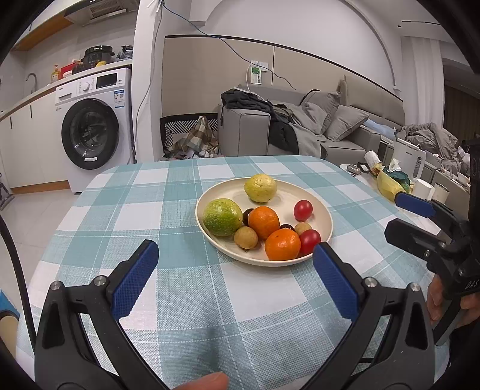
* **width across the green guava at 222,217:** 0.050m.
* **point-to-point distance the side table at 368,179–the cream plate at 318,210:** 0.642m.
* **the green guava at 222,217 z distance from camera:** 0.212m.
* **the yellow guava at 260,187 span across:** 0.050m.
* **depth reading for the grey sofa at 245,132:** 0.984m.
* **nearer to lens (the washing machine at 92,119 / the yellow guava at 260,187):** The yellow guava.
